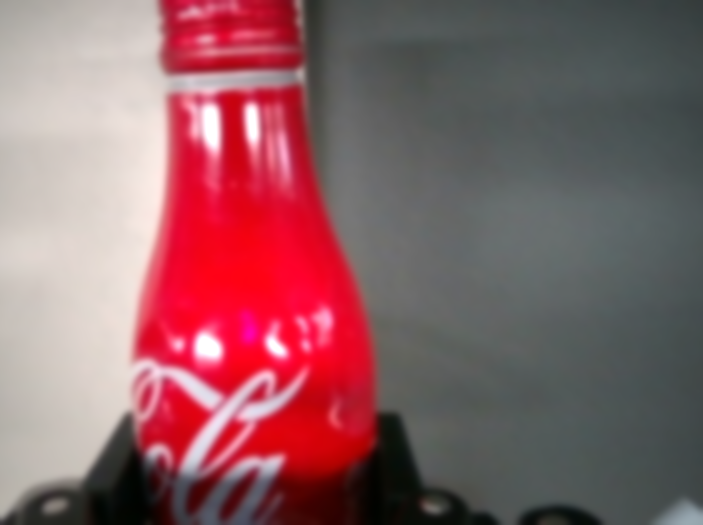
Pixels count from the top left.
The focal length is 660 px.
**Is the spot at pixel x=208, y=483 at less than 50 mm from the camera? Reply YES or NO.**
NO

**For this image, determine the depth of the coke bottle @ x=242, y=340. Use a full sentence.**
The estimated depth of the coke bottle @ x=242, y=340 from the camera is 117 mm.

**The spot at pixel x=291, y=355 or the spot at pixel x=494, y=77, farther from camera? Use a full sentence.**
Comparing how far the spot at pixel x=291, y=355 and the spot at pixel x=494, y=77 are from the camera, the farther is the spot at pixel x=494, y=77.

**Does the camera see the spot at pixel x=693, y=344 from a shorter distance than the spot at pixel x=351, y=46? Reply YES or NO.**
NO

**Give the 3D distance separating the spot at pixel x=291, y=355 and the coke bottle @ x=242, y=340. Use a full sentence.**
The direct distance between the spot at pixel x=291, y=355 and the coke bottle @ x=242, y=340 works out to 9 mm.

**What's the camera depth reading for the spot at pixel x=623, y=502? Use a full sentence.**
The spot at pixel x=623, y=502 has a depth from the camera of 279 mm.

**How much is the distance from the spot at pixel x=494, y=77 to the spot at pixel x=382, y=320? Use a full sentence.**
From the spot at pixel x=494, y=77 to the spot at pixel x=382, y=320 it is 97 mm.

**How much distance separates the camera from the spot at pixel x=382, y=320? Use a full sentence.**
The camera sees the spot at pixel x=382, y=320 at a depth of 251 mm.

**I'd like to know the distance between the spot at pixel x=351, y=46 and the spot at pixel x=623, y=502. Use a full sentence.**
The direct distance between the spot at pixel x=351, y=46 and the spot at pixel x=623, y=502 works out to 210 mm.

